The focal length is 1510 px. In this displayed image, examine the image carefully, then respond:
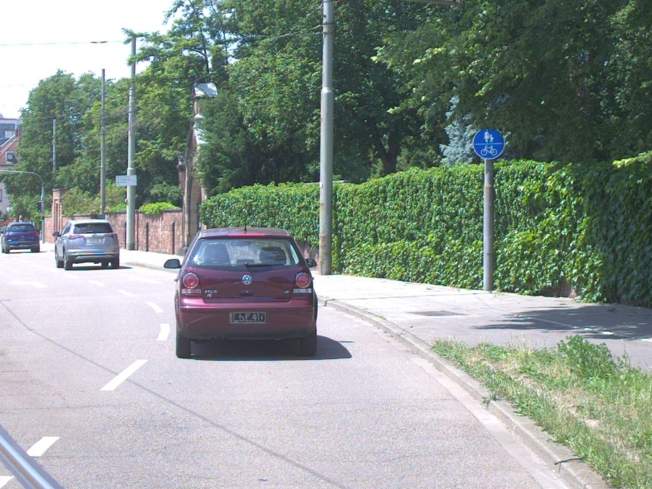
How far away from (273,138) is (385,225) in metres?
16.3

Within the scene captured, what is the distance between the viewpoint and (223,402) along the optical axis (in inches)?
526

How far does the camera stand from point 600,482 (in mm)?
8897

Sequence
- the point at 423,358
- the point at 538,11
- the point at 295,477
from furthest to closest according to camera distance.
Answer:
the point at 538,11 > the point at 423,358 > the point at 295,477

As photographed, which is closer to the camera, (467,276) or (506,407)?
(506,407)

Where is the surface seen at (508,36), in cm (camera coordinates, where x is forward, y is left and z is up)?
(1896, -228, 258)

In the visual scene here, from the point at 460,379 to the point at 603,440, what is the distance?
502 cm

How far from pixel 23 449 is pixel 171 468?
1.21m

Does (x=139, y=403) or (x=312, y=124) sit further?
(x=312, y=124)

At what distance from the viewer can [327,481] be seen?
9273mm

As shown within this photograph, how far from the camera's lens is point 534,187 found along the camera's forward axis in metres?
27.2

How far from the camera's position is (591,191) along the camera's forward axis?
25.1 m

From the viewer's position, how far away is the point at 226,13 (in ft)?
199

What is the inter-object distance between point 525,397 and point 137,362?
590 centimetres

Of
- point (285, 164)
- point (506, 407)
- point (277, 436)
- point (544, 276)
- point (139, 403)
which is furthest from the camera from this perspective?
point (285, 164)

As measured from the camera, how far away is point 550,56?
63.5ft

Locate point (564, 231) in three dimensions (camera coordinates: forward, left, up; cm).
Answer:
(2616, -411, 22)

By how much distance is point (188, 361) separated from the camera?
1692cm

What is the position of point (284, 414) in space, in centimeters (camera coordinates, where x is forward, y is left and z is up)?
(1265, 35, -141)

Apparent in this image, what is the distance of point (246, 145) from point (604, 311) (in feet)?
102

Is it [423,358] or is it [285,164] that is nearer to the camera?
[423,358]

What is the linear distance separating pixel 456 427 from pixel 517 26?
8463mm

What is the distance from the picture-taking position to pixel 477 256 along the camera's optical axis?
30066 mm
